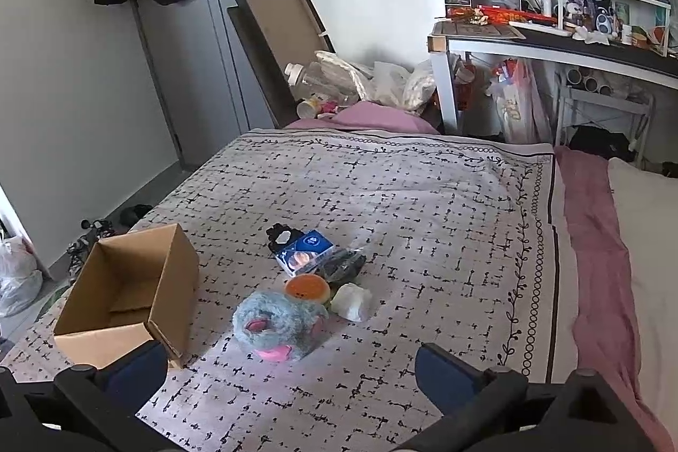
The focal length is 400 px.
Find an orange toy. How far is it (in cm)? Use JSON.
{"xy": [309, 288], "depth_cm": 49.3}
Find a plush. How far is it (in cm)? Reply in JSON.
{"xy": [279, 326], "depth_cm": 41.9}
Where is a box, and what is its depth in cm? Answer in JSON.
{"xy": [133, 290], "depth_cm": 61.1}
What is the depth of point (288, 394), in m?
0.407
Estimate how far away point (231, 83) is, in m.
1.602
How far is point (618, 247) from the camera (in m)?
0.420
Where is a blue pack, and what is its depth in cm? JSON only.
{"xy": [311, 249], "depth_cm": 55.7}
